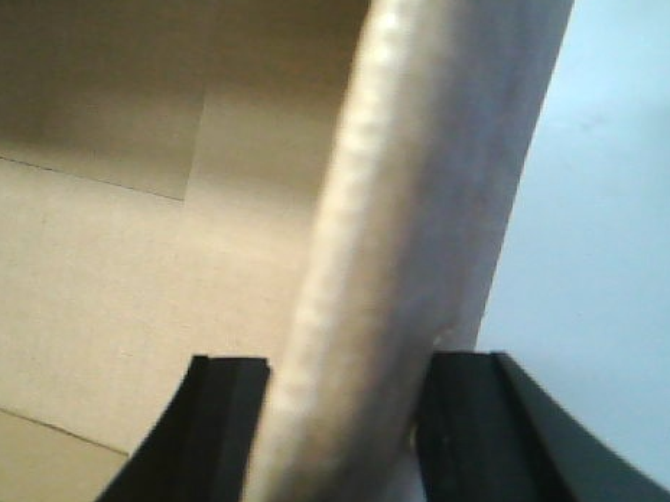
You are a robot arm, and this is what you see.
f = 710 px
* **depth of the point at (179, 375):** 337 mm
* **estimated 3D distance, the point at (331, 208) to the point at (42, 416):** 319 mm
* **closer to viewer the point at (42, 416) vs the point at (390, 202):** the point at (390, 202)
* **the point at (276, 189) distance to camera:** 330 mm
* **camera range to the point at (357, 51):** 319 mm
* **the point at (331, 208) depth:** 91 mm
